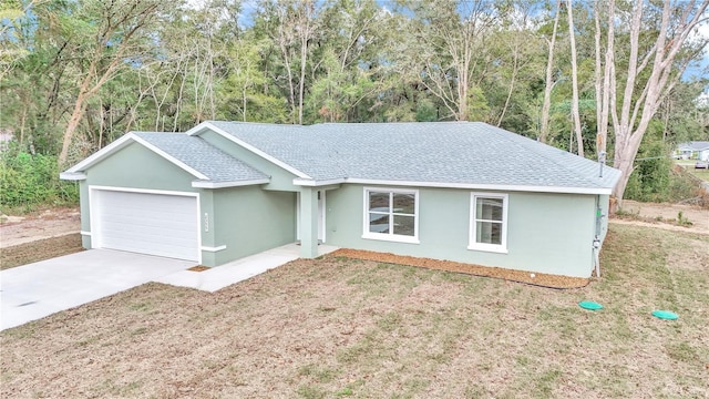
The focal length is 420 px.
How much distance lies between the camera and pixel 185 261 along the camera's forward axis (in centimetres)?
1155

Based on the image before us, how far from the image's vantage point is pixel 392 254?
1215 centimetres

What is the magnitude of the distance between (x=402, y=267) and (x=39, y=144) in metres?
23.9

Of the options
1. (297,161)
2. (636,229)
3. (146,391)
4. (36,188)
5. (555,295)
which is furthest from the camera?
(36,188)

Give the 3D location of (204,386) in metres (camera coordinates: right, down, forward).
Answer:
(-1.93, 2.40, 5.33)

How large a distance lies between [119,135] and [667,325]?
31344 mm

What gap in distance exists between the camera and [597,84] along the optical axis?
2172 centimetres

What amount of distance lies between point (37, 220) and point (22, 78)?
9.13 metres

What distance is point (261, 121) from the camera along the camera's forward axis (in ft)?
100

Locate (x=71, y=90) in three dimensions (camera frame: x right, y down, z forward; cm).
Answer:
(-1706, -658, 2505)

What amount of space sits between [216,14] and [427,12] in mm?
15323

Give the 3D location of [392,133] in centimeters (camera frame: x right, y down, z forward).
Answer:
(145, -249, 1572)

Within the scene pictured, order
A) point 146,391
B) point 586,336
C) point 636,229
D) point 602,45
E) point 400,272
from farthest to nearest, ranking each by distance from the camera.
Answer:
point 602,45 → point 636,229 → point 400,272 → point 586,336 → point 146,391

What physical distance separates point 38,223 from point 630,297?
68.2 feet

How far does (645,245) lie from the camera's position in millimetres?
13664

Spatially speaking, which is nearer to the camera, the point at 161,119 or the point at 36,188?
the point at 36,188

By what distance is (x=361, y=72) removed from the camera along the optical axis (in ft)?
104

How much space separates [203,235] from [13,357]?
511cm

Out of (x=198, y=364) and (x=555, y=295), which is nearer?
(x=198, y=364)

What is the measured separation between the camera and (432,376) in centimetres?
561

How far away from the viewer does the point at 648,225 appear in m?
17.7

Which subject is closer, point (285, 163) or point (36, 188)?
point (285, 163)

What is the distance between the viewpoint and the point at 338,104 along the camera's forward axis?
3125cm
